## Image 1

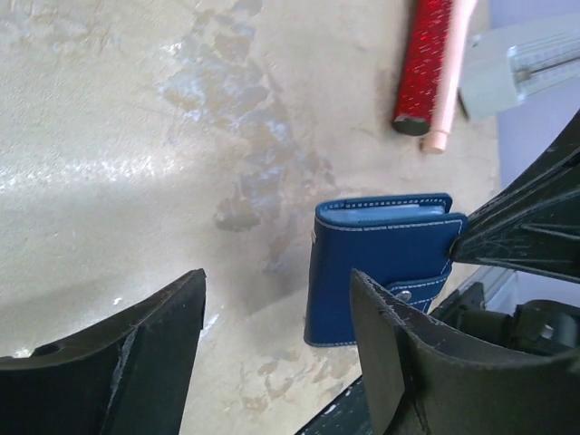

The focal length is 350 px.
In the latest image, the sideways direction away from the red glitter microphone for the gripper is left.
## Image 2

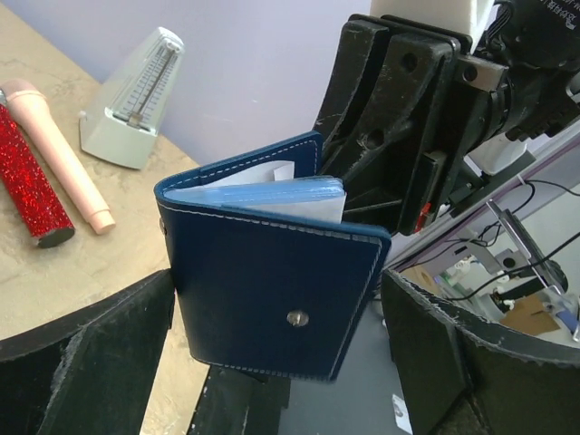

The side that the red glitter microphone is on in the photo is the left.
